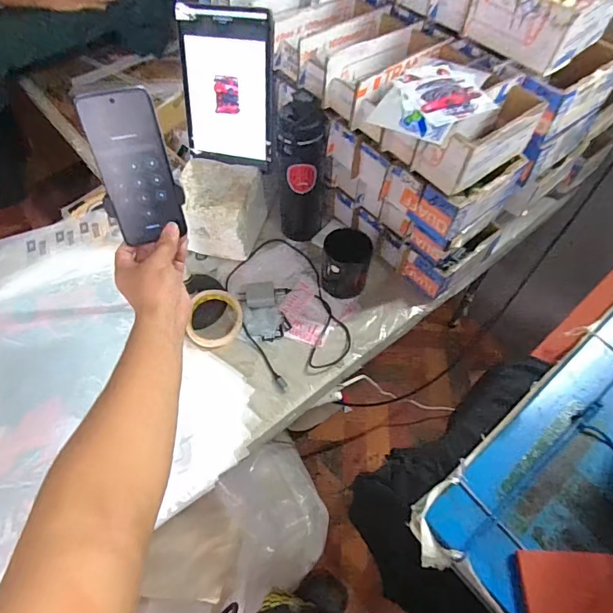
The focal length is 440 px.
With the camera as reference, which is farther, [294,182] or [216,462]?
[294,182]

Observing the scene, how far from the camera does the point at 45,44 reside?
134.4 centimetres

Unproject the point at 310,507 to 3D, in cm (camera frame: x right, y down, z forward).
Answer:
(1.0, 47.0, 102.6)

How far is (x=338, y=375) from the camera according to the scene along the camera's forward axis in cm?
71.4

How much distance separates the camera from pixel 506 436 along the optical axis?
468 mm

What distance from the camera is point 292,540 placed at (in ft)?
3.01

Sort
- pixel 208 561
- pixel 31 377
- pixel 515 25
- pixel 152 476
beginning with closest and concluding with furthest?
pixel 152 476 < pixel 515 25 < pixel 31 377 < pixel 208 561

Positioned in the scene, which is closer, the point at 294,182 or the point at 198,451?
the point at 198,451

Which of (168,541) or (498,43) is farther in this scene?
(168,541)

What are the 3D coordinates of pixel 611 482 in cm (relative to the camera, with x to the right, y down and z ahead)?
(30.7, 17.7, 44.3)

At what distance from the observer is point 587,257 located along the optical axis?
1.04 meters

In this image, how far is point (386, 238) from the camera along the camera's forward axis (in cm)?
78.7

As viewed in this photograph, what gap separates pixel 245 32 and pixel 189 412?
59.5 cm

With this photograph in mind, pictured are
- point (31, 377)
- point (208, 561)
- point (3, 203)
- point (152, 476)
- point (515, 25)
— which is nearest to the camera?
point (152, 476)

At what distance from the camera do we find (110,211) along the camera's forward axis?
51.3cm

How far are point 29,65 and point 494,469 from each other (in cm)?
161.2

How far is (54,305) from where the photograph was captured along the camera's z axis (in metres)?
0.76

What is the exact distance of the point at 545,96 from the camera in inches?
22.74

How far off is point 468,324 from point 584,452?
109.1 cm

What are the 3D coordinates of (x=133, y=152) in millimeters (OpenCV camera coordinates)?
(-192, -171, 487)

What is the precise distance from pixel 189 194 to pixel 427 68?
16.66 inches

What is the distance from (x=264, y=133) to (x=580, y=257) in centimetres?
80.5

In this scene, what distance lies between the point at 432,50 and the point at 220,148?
0.39m
